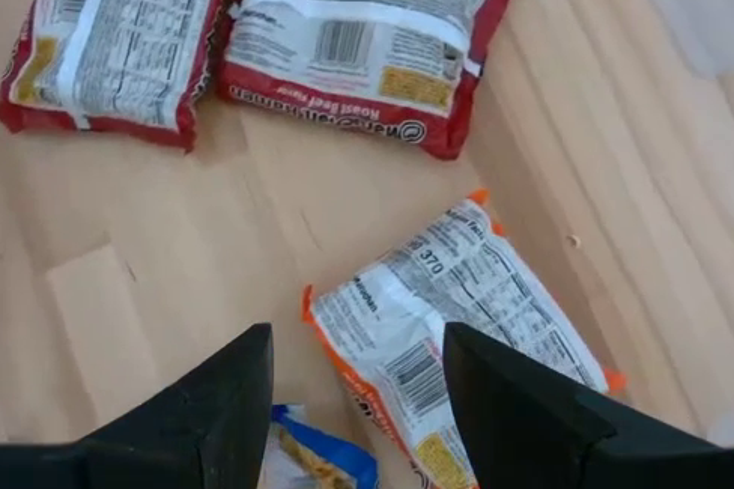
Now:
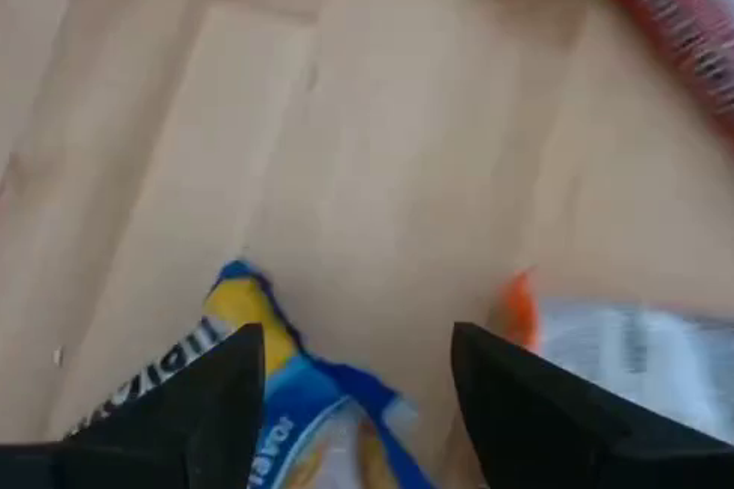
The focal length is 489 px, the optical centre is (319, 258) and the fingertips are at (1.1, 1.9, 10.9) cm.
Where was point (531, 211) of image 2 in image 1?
[289, 250]
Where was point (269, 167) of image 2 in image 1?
[147, 334]
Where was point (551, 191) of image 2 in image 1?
[292, 232]
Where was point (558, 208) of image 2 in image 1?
[302, 237]
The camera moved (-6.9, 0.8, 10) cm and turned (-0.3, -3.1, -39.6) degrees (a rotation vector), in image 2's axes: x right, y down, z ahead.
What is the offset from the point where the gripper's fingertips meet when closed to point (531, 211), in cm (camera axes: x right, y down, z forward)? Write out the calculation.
Match in image 1: (289, 250)
Lens distortion: small
Without the rotation = (289, 250) rotated by (0.3, 3.1, 39.6) degrees = (326, 239)
Disparity in x = 326 − 531 = -205 px
Pixels from centre = 326 − 319 = 7 px
Depth = (focal length × move right − pixels from centre × move ahead) ÷ disparity = (489 × (-6.9) − 7 × 10) ÷ (-205) = (-3374.1 − 70) ÷ (-205) = -3444.1 ÷ (-205) = 16.8 cm
Right of the camera = (x − centre x) × depth ÷ focal length = (531 − 319) × 16.8 ÷ 489 = 7.3 cm
Down from the camera = (y − centre y) × depth ÷ focal length = (211 − 258) × 16.8 ÷ 489 = -1.6 cm
From the fingertips = (right, down, depth) − fingertips = (7.3, -1.6, 16.8) − (1.1, 1.9, 10.9) = (6.2, -3.5, 5.9) cm
Between the fingers? no
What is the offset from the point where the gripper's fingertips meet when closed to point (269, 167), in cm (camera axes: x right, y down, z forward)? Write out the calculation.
Match in image 1: (147, 334)
Lens distortion: small
Without the rotation = (147, 334) rotated by (0.3, 3.1, 39.6) degrees = (166, 214)
Disparity in x = 166 − 269 = -103 px
Pixels from centre = 166 − 319 = -153 px
Depth = (focal length × move right − pixels from centre × move ahead) ÷ disparity = (489 × (-6.9) − (-153) × 10) ÷ (-103) = (-3374.1 − (-1530)) ÷ (-103) = -1844.1 ÷ (-103) = 17.9 cm
Right of the camera = (x − centre x) × depth ÷ focal length = (269 − 319) × 17.9 ÷ 489 = -1.8 cm
Down from the camera = (y − centre y) × depth ÷ focal length = (167 − 258) × 17.9 ÷ 489 = -3.3 cm
From the fingertips = (right, down, depth) − fingertips = (-1.8, -3.3, 17.9) − (1.1, 1.9, 10.9) = (-2.9, -5.2, 7.0) cm
Between the fingers? no
